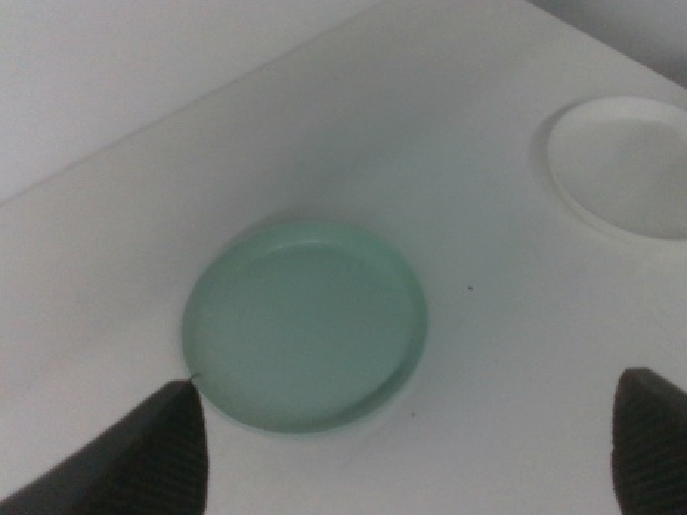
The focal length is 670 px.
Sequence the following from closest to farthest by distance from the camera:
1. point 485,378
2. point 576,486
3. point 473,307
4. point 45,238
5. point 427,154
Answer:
point 576,486, point 485,378, point 473,307, point 45,238, point 427,154

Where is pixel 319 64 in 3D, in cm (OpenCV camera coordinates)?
(-2.7, -22.3, 77.4)

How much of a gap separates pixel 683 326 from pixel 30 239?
1.835ft

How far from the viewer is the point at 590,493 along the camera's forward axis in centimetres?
45.6

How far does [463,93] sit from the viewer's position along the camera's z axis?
0.731 metres

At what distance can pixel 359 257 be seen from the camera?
0.583m

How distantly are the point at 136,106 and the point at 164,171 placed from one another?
7.2 centimetres

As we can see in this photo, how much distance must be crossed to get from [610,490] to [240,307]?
311mm

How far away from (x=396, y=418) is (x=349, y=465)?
0.049 metres

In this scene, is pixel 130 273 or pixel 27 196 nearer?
pixel 130 273

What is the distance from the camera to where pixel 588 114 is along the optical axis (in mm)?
677

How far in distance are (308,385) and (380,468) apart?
0.083 m

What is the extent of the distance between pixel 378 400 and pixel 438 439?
51mm

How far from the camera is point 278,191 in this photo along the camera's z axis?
0.649 metres

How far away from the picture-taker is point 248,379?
513mm

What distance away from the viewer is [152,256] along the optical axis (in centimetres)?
59.4

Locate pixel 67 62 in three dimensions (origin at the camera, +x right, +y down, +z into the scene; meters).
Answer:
(-0.235, -0.167, 0.589)

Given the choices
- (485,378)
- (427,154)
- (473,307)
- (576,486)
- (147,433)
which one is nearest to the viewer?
(147,433)

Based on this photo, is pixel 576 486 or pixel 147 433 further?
pixel 576 486

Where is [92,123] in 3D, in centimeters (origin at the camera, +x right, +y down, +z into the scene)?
(-23.4, -12.6, 64.5)

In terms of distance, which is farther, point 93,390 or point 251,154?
point 251,154

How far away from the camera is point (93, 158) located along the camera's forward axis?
67.0cm

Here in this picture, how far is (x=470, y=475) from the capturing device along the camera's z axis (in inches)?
18.29
